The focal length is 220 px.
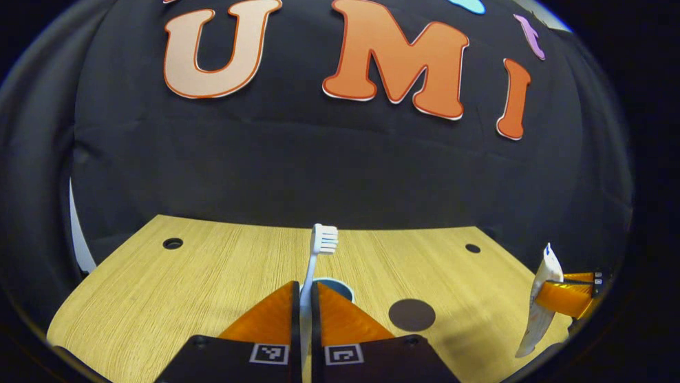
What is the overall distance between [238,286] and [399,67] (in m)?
0.679

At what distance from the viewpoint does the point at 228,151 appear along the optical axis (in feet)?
1.633

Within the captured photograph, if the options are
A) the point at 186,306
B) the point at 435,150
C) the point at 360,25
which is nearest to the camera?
the point at 186,306

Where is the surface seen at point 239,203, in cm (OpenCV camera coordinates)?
(-27.9, 3.9, 57.0)

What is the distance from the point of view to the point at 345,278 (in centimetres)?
45.7

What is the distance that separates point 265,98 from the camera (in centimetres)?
45.5

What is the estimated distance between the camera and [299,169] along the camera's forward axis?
0.555 m

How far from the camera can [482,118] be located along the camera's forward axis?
0.526 m

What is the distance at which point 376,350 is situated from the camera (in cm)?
6.1

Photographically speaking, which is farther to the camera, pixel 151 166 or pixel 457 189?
pixel 457 189

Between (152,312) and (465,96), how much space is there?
3.059ft

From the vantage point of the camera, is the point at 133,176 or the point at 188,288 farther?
the point at 133,176

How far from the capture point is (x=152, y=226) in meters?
0.482

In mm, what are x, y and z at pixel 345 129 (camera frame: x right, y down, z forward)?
(16, -174, 524)

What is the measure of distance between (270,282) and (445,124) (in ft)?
2.077

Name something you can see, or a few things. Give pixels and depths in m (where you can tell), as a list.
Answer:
- wooden table (154, 302): 0.253 m
- toothpaste (534, 333)
- white toothbrush (319, 243)
- grey-blue cup (341, 288)
- dark round coaster (411, 315): 0.354 m

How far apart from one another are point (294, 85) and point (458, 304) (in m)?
0.679

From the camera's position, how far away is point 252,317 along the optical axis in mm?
80
